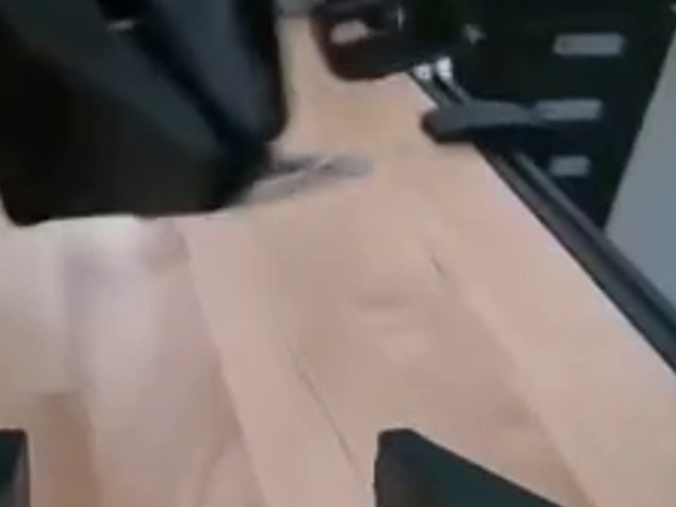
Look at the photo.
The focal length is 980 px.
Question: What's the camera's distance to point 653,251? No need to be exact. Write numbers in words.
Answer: Eighty-one inches.

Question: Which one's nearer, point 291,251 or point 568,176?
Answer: Point 291,251.

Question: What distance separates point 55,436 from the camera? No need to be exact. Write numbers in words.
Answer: Eleven inches.

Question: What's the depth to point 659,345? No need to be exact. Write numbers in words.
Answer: Fifteen inches.

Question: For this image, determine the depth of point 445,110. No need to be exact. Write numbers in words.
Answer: Twenty inches.

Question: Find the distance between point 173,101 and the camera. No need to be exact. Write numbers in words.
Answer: Seven inches.

